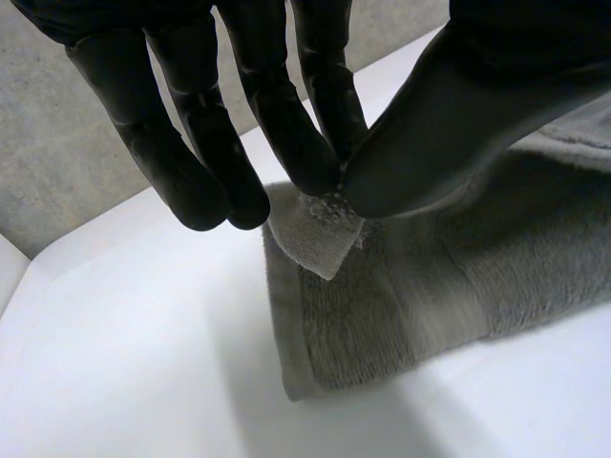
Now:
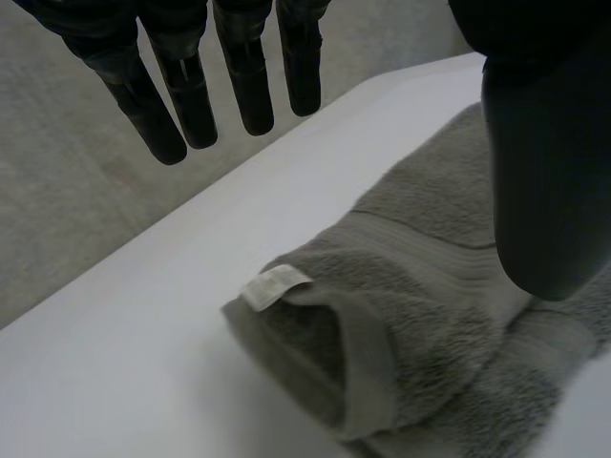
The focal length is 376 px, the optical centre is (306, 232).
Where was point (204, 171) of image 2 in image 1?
[398, 31]
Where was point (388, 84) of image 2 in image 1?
out of view
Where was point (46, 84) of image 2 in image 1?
out of view
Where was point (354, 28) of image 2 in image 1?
out of view
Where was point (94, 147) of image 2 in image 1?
out of view
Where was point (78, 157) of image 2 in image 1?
out of view
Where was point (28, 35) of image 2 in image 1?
out of view
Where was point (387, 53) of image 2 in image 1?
out of view
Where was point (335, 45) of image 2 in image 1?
out of view
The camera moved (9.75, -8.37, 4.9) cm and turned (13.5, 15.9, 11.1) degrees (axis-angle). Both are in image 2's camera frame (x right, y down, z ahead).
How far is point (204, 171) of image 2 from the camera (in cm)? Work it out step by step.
In image 1: (398, 31)
Lens distortion: small
Corrected for the turn = (398, 31) rotated by (-13.5, -15.9, -11.1) degrees = (261, 133)
Shift in x = 261 - 204 = 57 px
Pixels from centre = 261 - 306 = -45 px
Depth = (focal length × move right - pixels from centre × move ahead) / shift = (376 × 9.75 - (-45) × 4.9) / 57 = (3666 - (-220.5)) / 57 = 3886.5 / 57 = 68.2 cm
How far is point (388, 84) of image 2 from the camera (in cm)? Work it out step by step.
In image 1: out of view, so can't triangulate
Estimated depth ≈ 77.2 cm
